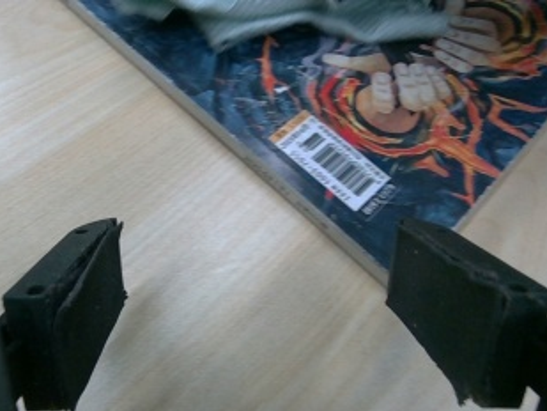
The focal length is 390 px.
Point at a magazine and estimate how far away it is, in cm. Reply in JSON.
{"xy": [376, 155], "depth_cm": 13.3}
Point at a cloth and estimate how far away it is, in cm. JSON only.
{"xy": [374, 22], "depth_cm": 16.6}
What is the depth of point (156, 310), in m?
0.115
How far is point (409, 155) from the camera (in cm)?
13.4
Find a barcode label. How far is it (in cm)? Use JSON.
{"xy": [326, 156], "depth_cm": 13.2}
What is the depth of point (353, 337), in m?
0.114
